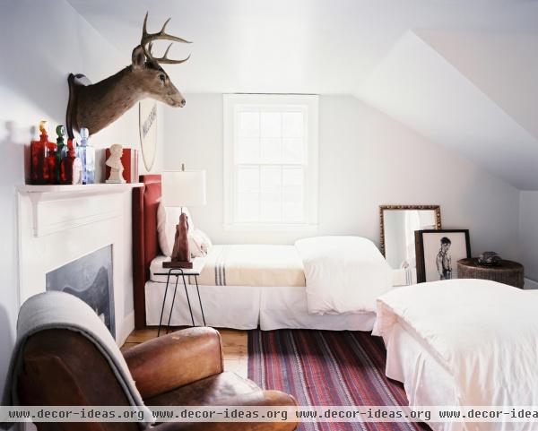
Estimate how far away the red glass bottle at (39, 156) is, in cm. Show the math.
Edges: (41, 121), (39, 184)
Physical size ≈ 30.2 cm
Apparent size = √((41 − 39)² + (184 − 121)²) = 63 px
Focal length ≈ 440 px
Depth = focal length × physical size ÷ apparent size = 440 × 30.2 ÷ 63 = 210.9 cm
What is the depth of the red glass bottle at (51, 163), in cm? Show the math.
Edges: (51, 141), (52, 184)
Physical size ≈ 20.9 cm
Apparent size = √((52 − 51)² + (184 − 141)²) = 43 px
Depth = focal length × physical size ÷ apparent size = 440 × 20.9 ÷ 43 = 213.9 cm
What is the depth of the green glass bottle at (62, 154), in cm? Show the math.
Edges: (61, 124), (61, 184)
Physical size ≈ 29.1 cm
Apparent size = 184 − 124 = 60 px
Depth = focal length × physical size ÷ apparent size = 440 × 29.1 ÷ 60 = 213.4 cm
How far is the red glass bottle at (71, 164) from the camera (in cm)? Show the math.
Edges: (70, 139), (70, 184)
Physical size ≈ 22.3 cm
Apparent size = 184 − 139 = 45 px
Depth = focal length × physical size ÷ apparent size = 440 × 22.3 ÷ 45 = 218.0 cm
